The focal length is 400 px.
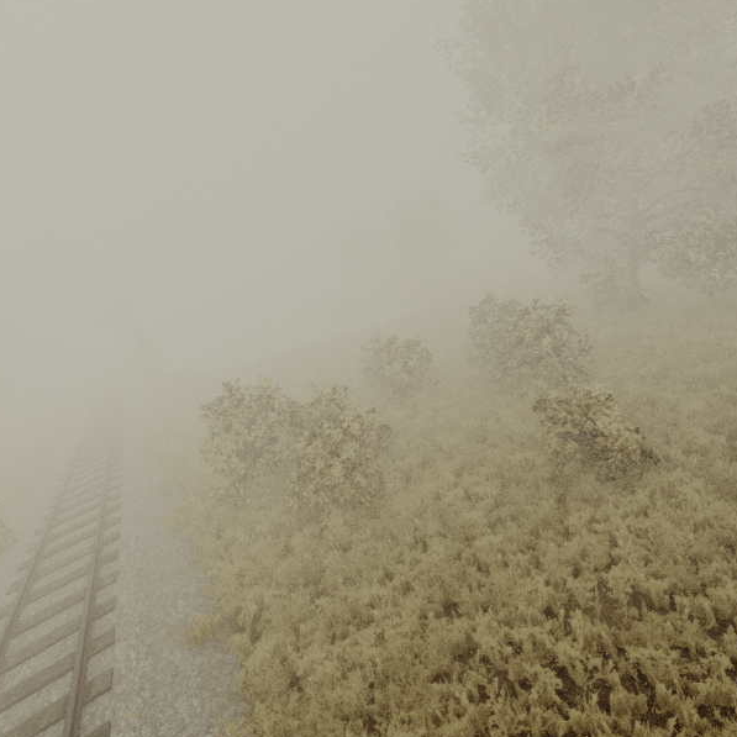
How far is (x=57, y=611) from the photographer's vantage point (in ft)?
27.7

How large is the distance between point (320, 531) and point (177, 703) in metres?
4.09

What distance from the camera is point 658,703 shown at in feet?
16.3

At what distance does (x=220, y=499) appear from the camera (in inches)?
472

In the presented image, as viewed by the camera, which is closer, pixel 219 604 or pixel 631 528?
pixel 631 528

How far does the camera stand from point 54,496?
14.9 m

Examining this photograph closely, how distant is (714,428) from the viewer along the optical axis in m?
9.08

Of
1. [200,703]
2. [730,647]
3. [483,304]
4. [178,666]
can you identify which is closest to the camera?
[730,647]

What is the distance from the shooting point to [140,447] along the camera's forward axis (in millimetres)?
18032

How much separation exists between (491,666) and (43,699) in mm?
7213

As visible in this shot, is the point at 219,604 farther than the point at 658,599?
Yes

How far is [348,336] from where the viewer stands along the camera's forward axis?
3238 cm

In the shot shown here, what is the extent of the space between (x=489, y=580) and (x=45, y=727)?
7089 millimetres

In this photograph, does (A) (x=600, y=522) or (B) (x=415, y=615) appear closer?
(B) (x=415, y=615)

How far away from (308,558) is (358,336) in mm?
25428

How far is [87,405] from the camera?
113 feet

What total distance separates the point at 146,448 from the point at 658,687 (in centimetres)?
1910

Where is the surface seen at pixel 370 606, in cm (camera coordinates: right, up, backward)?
(4, -439, -743)

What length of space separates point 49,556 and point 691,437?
1642cm

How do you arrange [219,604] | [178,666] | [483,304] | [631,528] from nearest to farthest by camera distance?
[178,666] → [631,528] → [219,604] → [483,304]

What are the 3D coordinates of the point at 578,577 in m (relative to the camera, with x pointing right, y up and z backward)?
(3.57, -3.54, -6.91)

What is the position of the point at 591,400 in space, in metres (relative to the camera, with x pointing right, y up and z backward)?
(4.83, -0.68, -8.67)
